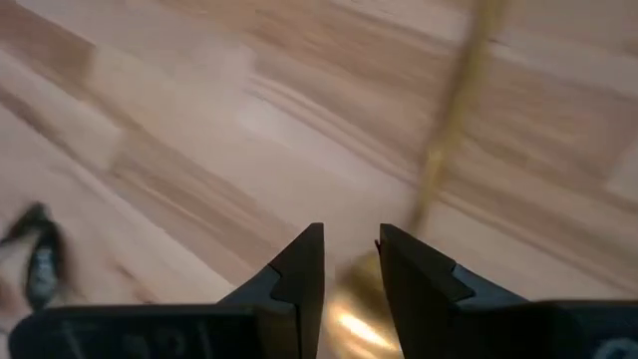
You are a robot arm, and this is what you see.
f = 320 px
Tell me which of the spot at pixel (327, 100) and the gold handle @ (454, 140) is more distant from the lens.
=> spot at pixel (327, 100)
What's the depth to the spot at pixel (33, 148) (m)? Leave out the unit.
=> 0.270
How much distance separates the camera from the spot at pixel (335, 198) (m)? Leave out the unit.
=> 0.161
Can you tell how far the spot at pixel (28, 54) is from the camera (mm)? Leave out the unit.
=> 267
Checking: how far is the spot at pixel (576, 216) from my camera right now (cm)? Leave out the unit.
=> 12.1
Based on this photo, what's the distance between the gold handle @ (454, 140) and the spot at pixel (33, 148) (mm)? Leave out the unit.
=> 329
